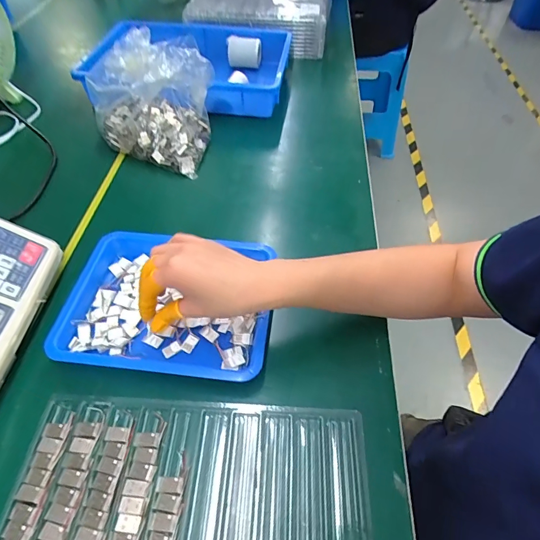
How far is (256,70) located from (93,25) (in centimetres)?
83.2

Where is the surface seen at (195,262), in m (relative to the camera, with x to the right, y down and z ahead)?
(-0.063, -0.006, 0.328)

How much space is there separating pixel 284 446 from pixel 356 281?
6.49 inches

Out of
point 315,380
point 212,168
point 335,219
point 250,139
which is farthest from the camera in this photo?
point 250,139

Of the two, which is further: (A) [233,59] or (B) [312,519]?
(A) [233,59]

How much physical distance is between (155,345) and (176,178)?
0.962 ft

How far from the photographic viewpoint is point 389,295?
0.370 meters

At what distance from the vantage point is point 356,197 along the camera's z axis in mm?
565

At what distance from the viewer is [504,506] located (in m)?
0.227

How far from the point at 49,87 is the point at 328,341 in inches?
41.16

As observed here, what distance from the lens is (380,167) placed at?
1.840 m

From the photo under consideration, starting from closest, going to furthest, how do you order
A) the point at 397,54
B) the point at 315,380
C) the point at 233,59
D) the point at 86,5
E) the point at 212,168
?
the point at 315,380 → the point at 212,168 → the point at 233,59 → the point at 86,5 → the point at 397,54

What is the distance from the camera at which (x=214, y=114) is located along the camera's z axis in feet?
2.245

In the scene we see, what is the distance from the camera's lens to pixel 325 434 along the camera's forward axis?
0.350m

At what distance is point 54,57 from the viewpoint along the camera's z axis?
1061mm

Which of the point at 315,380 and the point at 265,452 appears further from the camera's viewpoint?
the point at 315,380

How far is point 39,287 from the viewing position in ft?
1.374

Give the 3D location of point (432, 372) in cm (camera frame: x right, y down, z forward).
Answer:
(50.9, 32.1, 120.7)

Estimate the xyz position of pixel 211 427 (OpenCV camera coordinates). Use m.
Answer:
(-0.053, 0.144, 0.353)

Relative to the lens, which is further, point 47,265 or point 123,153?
point 123,153

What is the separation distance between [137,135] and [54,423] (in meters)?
0.426

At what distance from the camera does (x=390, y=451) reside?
1.128ft

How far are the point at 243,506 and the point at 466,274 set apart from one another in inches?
11.28
